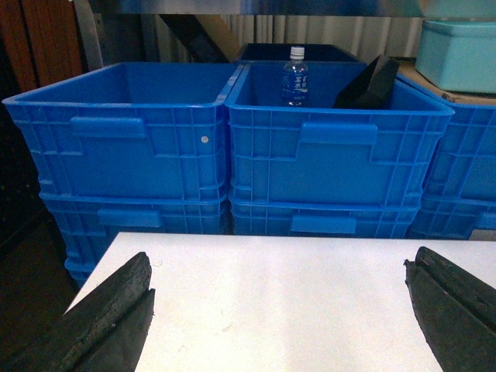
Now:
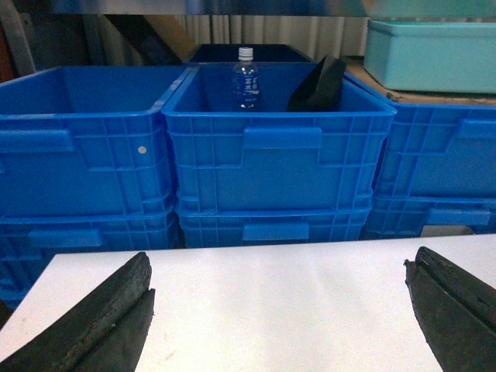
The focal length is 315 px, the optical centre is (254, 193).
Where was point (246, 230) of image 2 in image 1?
[295, 221]
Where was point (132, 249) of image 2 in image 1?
[186, 232]
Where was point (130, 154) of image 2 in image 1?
[194, 143]
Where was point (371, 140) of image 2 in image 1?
[426, 139]
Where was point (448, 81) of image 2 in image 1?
out of view
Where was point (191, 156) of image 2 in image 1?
[249, 148]
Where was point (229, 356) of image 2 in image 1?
[280, 335]
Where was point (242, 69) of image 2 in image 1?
[293, 67]
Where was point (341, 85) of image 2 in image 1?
[393, 85]
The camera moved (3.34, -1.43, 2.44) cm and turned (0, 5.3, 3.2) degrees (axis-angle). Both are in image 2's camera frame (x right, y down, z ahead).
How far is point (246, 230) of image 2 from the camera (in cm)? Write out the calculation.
Same point in image 1: (295, 221)
Lens distortion: small
Without the rotation = (295, 221) rotated by (0, -5.3, -3.2) degrees = (267, 219)
Parallax in x = 267 - 246 = 21 px
Pixels from centre = 267 - 254 = 13 px
Depth = (focal length * move right - pixels from centre * move ahead) / parallax = (315 * 3.34 - 13 * 2.44) / 21 = (1052.1 - 31.72) / 21 = 1020.38 / 21 = 48.6 cm
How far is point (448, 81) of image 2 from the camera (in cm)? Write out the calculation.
Same point in image 1: out of view, so can't triangulate
Depth ≈ 52.0 cm
